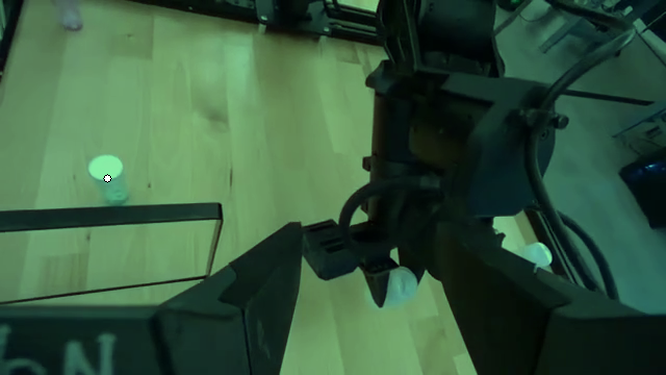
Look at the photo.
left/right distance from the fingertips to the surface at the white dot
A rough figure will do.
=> 8 inches to the left
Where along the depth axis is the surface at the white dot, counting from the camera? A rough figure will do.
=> 12 inches
